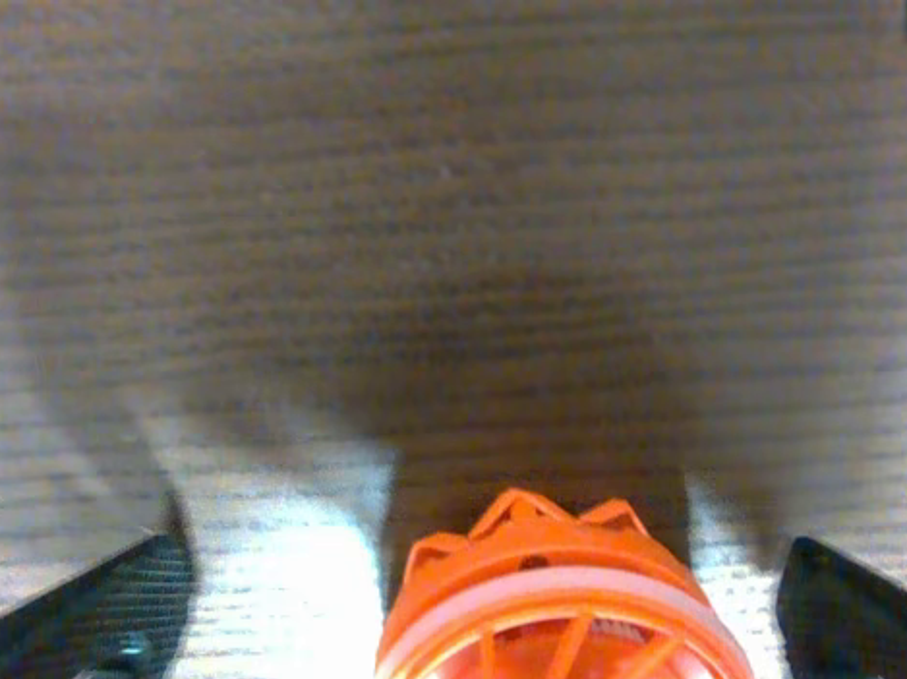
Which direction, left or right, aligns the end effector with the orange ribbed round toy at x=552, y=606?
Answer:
From what I can see, right.
